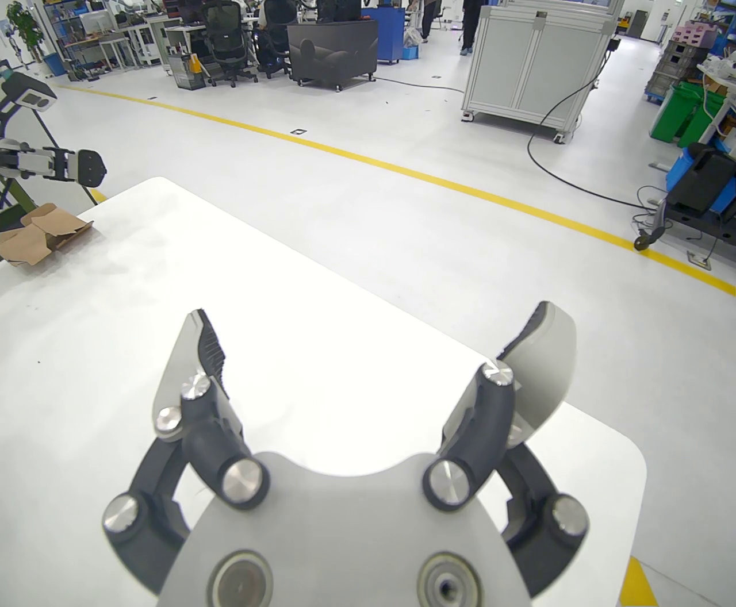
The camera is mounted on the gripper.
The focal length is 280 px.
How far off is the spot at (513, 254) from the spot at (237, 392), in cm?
140.9 cm.
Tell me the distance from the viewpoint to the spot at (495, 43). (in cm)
196.3 cm.
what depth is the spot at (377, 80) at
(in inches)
128.8 in.
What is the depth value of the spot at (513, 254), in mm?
1364 mm.
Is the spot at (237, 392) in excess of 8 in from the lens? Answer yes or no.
Yes.
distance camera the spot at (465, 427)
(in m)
0.069 m.
